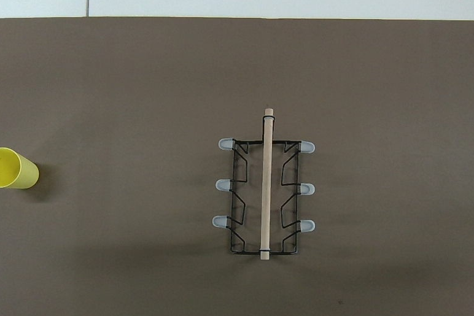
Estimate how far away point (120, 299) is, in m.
0.838
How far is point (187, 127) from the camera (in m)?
0.876
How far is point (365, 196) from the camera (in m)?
0.853
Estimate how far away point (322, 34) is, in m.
0.891
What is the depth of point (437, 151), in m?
0.872
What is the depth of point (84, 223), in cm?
84.7
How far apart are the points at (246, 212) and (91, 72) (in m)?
0.442
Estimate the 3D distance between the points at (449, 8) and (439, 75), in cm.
15.6
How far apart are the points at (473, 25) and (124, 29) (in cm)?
74.3
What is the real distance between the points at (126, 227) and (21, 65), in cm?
41.2
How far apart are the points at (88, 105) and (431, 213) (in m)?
0.741
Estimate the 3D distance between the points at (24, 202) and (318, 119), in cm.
62.5
